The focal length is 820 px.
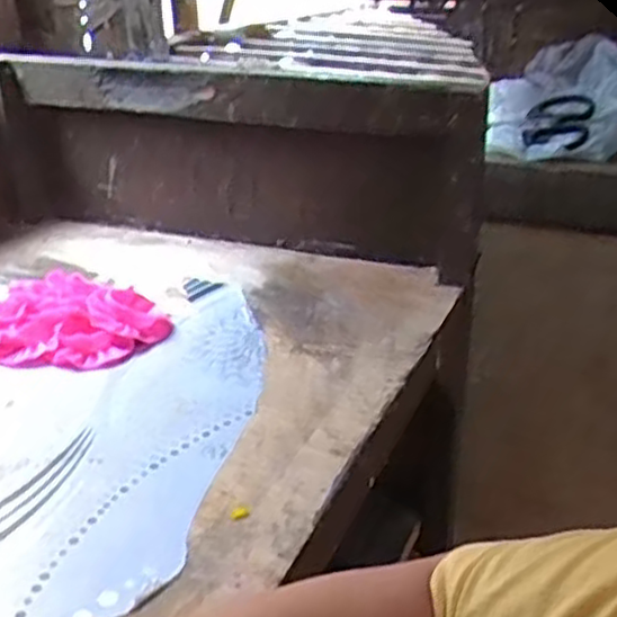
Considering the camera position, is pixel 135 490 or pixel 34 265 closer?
pixel 135 490

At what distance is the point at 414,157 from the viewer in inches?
28.88

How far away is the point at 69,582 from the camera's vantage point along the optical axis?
1.427 feet

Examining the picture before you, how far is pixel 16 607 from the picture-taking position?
420mm

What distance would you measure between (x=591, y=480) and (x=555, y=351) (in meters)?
0.168

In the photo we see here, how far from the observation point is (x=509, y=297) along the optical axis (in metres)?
0.817

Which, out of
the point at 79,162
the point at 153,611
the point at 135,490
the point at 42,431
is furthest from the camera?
the point at 79,162

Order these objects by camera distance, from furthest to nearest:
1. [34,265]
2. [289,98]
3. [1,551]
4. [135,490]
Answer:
[34,265] > [289,98] > [135,490] > [1,551]

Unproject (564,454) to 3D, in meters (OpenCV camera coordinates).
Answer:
(0.279, 0.159, 0.873)

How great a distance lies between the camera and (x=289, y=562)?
446 millimetres

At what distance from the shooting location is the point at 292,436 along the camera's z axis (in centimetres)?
55.7

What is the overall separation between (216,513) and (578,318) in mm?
463

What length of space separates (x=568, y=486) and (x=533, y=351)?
174 mm

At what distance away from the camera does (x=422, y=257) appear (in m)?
0.803

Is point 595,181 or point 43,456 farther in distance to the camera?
point 595,181

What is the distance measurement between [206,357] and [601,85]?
1.513 ft

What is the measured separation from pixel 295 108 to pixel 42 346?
1.019 ft

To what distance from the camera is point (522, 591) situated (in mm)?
300

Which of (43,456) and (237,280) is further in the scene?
(237,280)

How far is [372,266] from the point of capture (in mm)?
802

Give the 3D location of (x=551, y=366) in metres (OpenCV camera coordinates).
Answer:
(0.251, 0.060, 0.831)

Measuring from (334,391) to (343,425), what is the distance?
4.6cm

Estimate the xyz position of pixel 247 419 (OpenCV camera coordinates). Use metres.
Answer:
(-0.043, 0.078, 0.577)
